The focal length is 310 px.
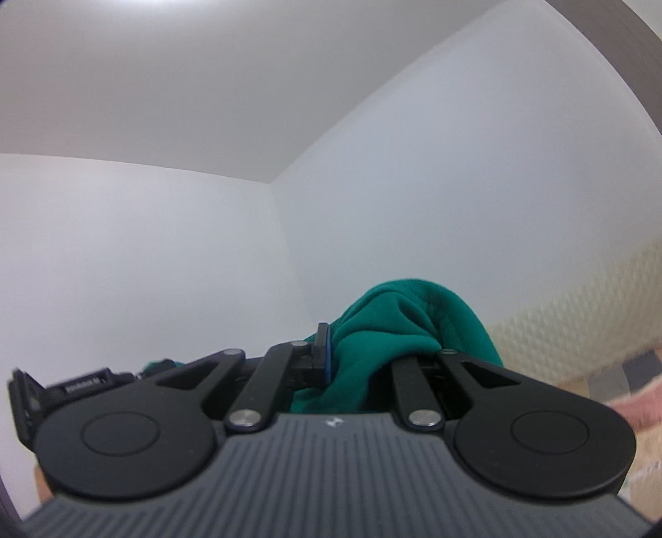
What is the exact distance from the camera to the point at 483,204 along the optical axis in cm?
126.9

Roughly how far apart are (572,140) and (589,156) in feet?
0.351

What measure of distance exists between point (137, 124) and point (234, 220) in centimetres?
84.6

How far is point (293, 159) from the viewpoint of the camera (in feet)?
6.503

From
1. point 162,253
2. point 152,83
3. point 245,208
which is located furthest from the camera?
point 245,208

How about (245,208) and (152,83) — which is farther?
(245,208)

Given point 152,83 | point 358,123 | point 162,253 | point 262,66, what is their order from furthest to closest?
point 358,123
point 162,253
point 262,66
point 152,83

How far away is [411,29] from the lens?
1.252 metres

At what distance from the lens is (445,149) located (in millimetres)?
1372

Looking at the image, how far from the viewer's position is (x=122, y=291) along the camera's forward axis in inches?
47.34

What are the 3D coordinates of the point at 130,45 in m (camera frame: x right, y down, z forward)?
(-0.821, -0.843, 0.787)

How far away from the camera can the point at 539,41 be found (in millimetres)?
972

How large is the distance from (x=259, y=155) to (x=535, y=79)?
5.349 ft

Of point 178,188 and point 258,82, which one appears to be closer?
point 258,82

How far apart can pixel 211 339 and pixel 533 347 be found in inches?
60.11

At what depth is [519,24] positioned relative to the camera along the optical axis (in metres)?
1.025

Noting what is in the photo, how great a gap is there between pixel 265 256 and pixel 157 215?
729mm

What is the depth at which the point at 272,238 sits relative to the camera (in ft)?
6.540

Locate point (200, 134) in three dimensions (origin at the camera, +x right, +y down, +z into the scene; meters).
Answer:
(-0.743, -0.672, 1.458)

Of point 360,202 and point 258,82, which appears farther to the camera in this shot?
point 360,202

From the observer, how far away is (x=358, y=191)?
5.620ft

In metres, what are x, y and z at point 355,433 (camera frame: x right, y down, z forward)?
(0.004, 0.034, 0.052)

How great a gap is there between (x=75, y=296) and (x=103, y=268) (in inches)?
8.18
